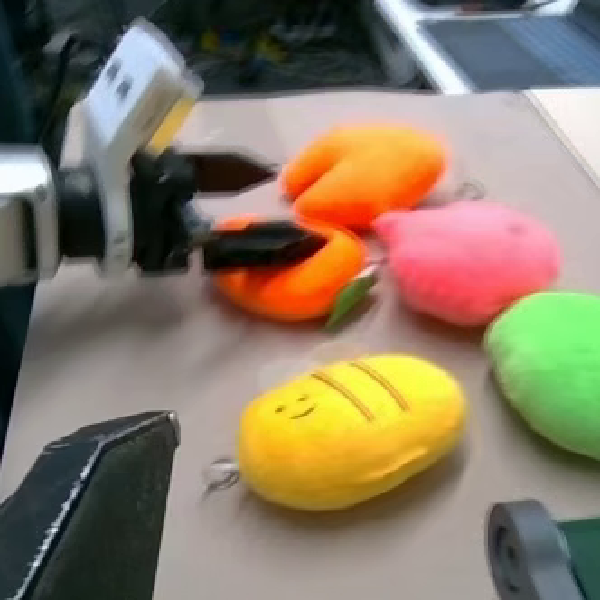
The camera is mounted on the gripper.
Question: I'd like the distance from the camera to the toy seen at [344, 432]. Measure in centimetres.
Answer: 29.0 centimetres

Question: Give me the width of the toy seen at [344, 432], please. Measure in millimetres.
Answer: 61 millimetres

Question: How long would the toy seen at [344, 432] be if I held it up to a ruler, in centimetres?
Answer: 10.4 centimetres

